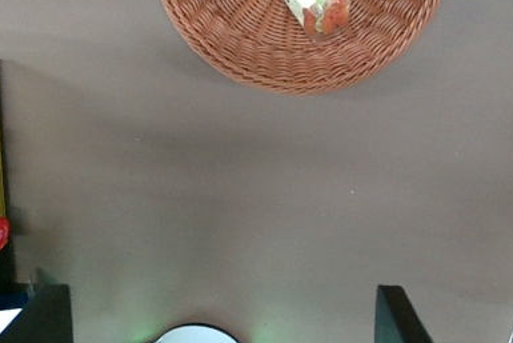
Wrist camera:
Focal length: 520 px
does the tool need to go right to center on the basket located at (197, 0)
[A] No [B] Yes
[A]
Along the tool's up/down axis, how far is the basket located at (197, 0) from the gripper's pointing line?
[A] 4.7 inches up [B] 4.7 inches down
[A]
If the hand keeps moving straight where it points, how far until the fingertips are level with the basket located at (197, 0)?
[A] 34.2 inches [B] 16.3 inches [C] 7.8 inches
[B]
